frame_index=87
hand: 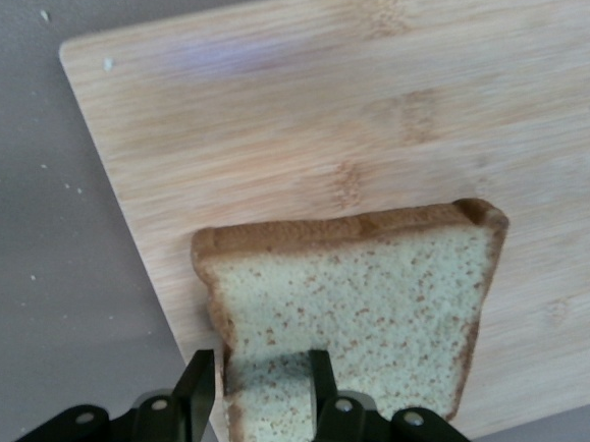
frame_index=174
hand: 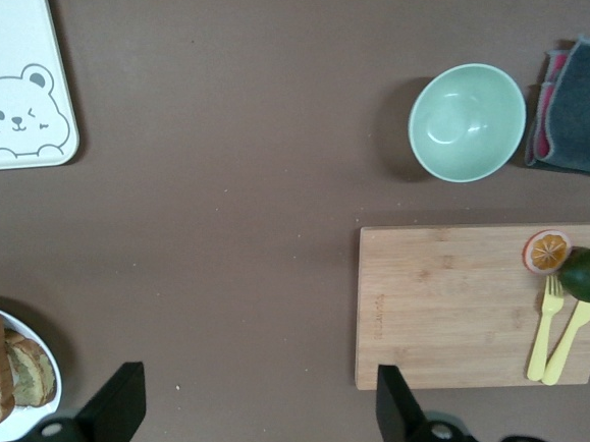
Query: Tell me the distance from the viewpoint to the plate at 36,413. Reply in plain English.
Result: 54.1 centimetres, roughly.
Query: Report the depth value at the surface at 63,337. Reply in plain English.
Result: 54.0 centimetres from the camera.
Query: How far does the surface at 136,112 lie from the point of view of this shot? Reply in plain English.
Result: About 45.9 centimetres from the camera.
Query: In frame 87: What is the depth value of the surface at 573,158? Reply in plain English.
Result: Approximately 16.0 centimetres.
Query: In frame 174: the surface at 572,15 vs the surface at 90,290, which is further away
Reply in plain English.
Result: the surface at 90,290
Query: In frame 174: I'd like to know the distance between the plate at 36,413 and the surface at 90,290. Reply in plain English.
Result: 20.2 centimetres or so.
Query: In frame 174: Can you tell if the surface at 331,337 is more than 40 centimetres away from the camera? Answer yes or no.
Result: Yes.
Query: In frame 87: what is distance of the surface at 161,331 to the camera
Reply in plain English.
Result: I'd estimate 17.5 centimetres.
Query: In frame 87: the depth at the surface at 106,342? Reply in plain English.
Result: Approximately 17.2 centimetres.
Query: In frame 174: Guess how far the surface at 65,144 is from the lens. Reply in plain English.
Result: It's 46.2 centimetres away.
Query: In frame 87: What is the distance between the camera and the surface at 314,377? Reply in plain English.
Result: Around 13.4 centimetres.
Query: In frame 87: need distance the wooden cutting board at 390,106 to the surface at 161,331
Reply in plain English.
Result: Roughly 13.5 centimetres in a straight line.
